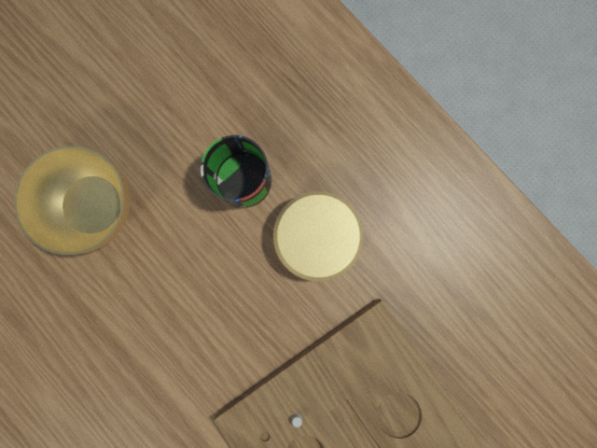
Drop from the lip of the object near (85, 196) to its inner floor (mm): 39 millimetres
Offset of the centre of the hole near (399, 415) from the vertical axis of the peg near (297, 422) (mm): 97 millimetres
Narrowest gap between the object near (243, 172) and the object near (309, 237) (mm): 23 millimetres
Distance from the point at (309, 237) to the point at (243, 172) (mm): 99 millimetres
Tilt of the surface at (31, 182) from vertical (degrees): 9 deg
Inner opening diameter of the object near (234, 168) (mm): 55 millimetres
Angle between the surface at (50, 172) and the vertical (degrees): 26 deg
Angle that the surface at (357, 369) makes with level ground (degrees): 0 deg
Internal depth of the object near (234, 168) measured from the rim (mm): 58 millimetres
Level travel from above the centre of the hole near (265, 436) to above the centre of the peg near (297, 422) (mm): 35 millimetres
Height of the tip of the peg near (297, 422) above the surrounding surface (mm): 10 millimetres
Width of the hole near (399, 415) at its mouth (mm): 43 millimetres
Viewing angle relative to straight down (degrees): 4 deg
